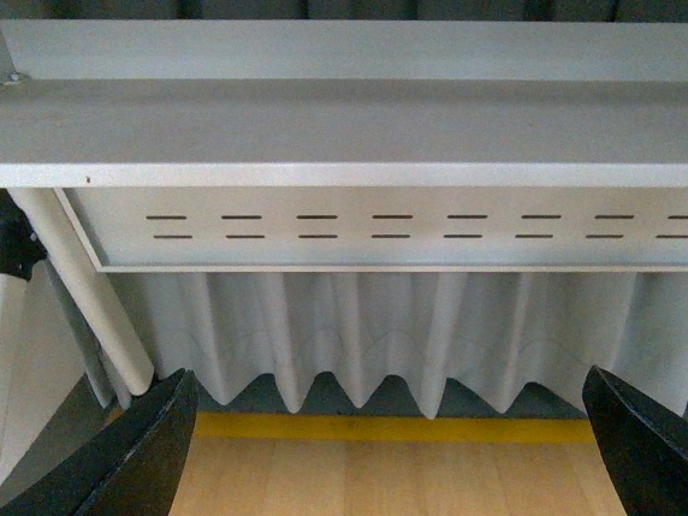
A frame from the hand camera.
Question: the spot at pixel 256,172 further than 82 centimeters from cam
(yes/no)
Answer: no

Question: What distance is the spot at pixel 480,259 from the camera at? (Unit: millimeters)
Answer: The depth is 602 millimeters.

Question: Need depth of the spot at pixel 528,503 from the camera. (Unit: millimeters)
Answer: Looks like 680 millimeters.

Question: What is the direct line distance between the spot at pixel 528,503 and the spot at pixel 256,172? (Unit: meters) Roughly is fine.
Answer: They're about 0.62 meters apart.

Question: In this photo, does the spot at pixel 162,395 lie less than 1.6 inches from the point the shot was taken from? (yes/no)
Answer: no

